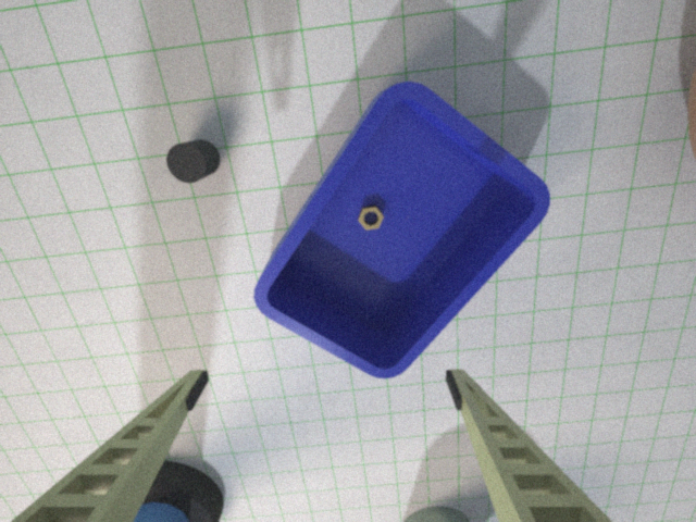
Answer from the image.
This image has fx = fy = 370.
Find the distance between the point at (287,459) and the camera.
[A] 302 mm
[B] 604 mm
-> [A] 302 mm
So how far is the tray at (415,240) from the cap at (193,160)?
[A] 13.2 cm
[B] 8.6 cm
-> [A] 13.2 cm
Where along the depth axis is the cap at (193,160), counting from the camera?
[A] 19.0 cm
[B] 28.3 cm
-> [A] 19.0 cm
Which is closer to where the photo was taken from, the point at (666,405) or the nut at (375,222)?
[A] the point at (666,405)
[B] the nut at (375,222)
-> [B] the nut at (375,222)
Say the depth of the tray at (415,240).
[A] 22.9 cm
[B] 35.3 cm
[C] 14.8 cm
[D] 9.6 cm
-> [A] 22.9 cm
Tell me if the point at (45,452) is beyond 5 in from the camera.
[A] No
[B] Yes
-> [B] Yes
